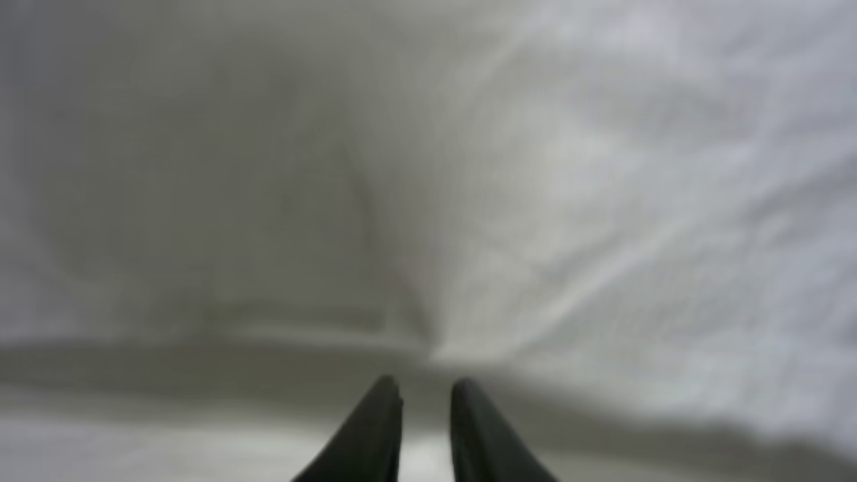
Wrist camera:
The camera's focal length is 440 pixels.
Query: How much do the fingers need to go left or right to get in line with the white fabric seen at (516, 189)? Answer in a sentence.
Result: Centering the tool tip on the white fabric seen at (516, 189) calls for a sideways translation of 0.023 m right.
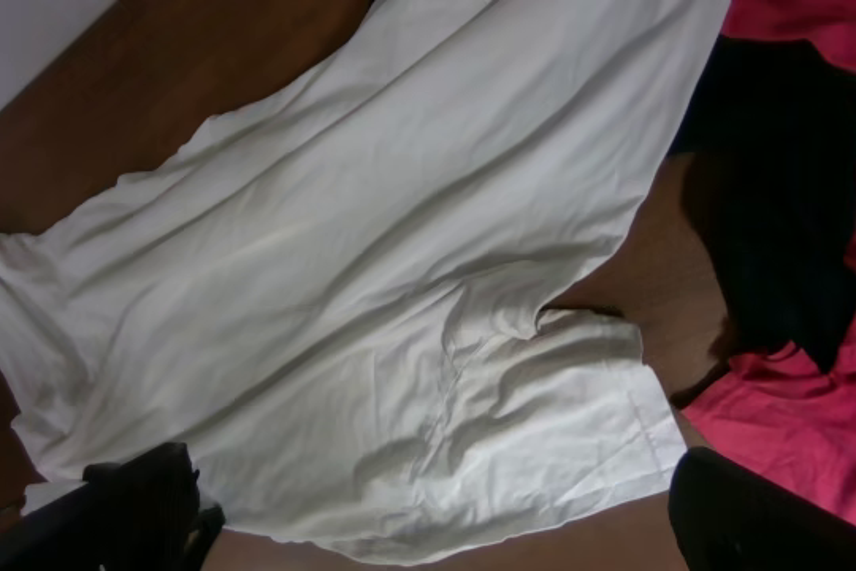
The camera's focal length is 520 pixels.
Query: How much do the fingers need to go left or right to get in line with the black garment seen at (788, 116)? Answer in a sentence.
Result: Centering the tool tip on the black garment seen at (788, 116) calls for a sideways translation of 0.201 m right.
